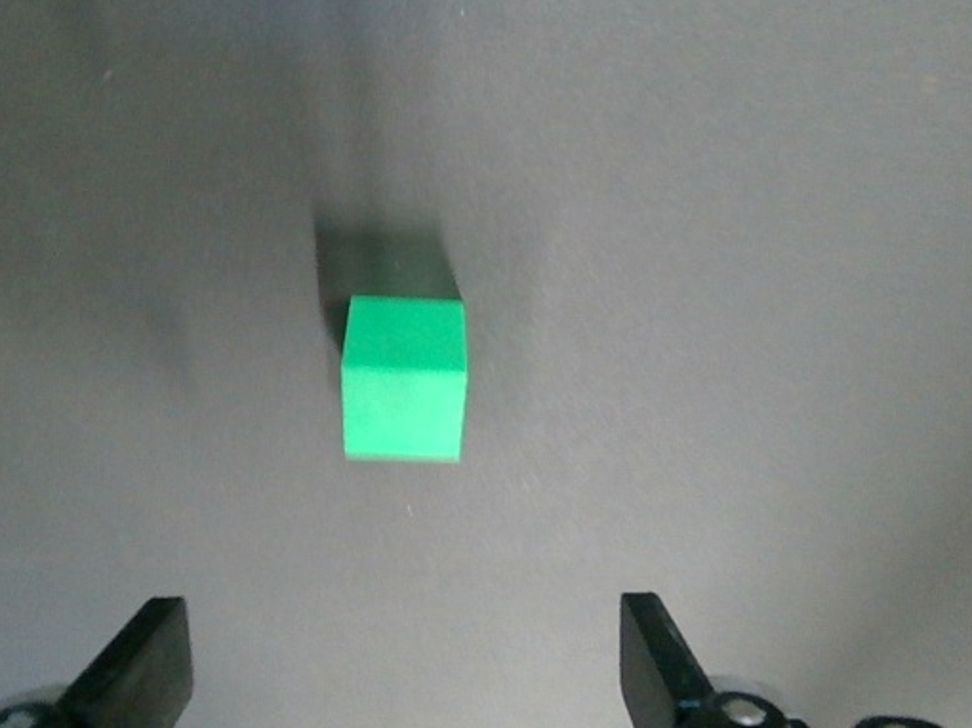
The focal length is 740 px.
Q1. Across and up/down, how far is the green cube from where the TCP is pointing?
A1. 0.4 cm left / 6.2 cm up

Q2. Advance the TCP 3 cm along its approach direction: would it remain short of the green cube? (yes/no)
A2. yes

